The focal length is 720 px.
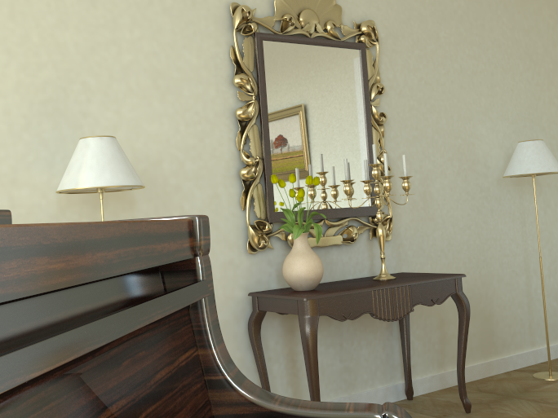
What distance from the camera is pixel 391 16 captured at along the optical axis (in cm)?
465

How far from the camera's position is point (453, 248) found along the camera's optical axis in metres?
4.88

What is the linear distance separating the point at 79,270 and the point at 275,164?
3.44m

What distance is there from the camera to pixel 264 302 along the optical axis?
371 cm

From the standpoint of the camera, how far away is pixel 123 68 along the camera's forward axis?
351 centimetres

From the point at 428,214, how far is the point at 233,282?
1.56m

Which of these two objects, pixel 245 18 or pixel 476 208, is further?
pixel 476 208

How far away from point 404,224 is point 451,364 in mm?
985

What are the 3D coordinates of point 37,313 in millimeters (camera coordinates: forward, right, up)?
(567, -192, -83)

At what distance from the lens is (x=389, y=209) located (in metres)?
4.48

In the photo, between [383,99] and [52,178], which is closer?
[52,178]

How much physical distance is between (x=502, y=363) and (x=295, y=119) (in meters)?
2.34

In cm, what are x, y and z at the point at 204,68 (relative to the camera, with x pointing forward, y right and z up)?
(379, -39, 74)

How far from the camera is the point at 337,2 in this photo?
172 inches

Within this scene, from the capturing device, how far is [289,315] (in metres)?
4.03

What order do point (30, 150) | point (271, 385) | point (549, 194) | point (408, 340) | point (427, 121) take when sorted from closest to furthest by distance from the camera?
point (30, 150) → point (271, 385) → point (408, 340) → point (427, 121) → point (549, 194)

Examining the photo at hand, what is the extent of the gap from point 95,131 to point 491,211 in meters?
2.93

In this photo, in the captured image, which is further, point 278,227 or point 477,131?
point 477,131

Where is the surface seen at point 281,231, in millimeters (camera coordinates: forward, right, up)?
(4002, 14, -126)

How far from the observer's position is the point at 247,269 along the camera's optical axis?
12.7ft

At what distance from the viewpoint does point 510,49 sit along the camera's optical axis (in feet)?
17.6

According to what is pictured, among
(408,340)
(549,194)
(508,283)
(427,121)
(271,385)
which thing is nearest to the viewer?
(271,385)

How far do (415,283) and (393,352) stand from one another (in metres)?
0.79
